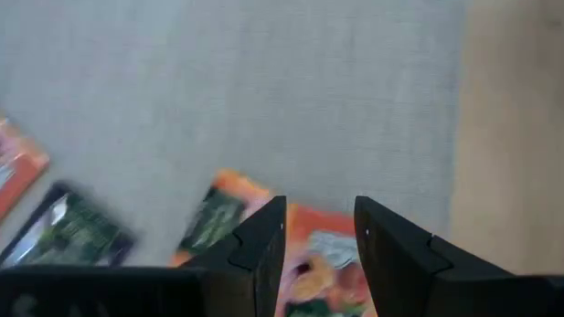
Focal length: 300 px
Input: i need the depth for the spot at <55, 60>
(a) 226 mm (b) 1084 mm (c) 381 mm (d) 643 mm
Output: (a) 226 mm
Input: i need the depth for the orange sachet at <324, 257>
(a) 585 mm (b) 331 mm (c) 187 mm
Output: (c) 187 mm
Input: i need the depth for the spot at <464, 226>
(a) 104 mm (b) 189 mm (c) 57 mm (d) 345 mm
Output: (b) 189 mm
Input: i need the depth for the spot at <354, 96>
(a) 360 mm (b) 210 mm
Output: (b) 210 mm
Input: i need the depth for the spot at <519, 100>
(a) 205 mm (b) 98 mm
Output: (a) 205 mm
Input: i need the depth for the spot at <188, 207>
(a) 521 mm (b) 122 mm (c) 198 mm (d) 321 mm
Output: (c) 198 mm
